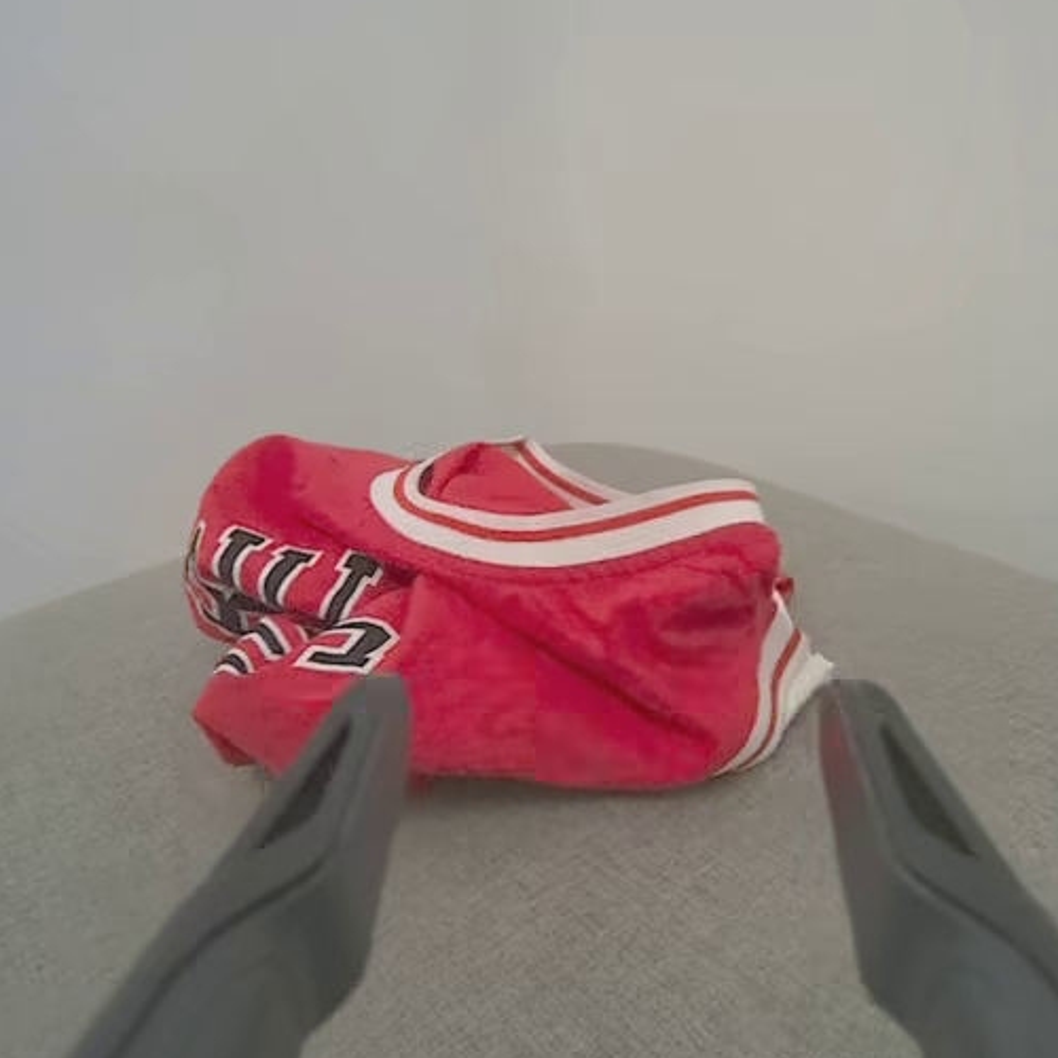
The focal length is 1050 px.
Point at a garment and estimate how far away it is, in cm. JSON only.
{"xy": [570, 608], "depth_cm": 28.3}
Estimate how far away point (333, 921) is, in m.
0.08
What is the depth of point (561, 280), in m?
0.85
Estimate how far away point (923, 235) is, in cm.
59.1
